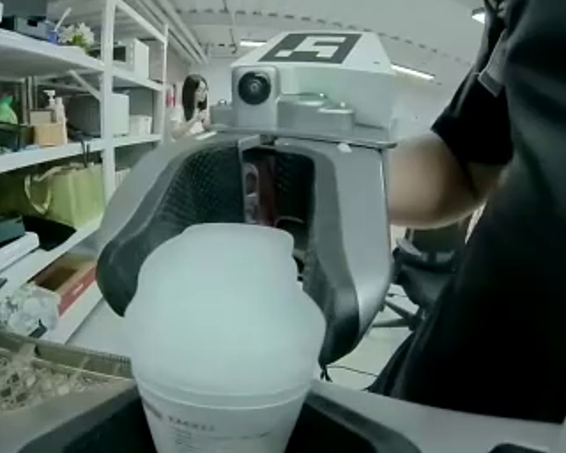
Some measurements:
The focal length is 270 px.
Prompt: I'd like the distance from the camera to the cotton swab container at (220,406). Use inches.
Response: 2.2

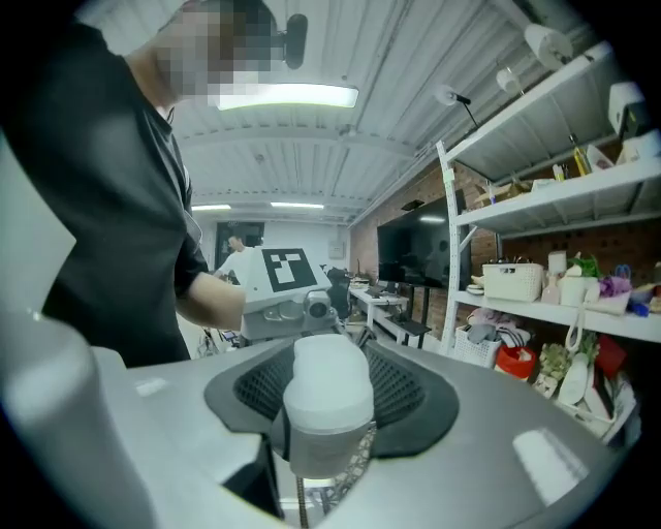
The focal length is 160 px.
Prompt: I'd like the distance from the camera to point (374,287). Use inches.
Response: 89.8

